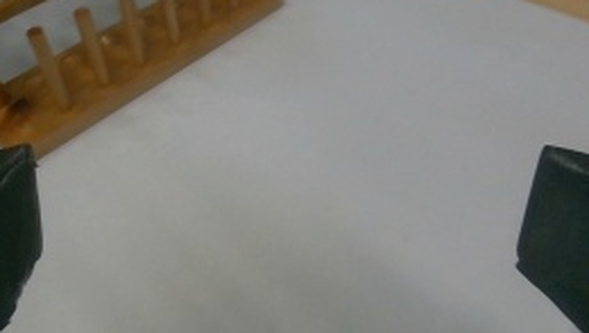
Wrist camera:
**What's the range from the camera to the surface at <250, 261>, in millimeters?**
253 millimeters.

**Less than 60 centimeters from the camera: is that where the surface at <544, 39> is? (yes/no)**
Yes.

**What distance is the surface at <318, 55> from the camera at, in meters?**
0.360 meters.

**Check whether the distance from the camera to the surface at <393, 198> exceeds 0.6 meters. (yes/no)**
No.

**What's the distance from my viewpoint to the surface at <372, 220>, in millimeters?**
271 millimeters.

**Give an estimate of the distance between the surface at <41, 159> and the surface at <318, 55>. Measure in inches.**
8.0 inches.

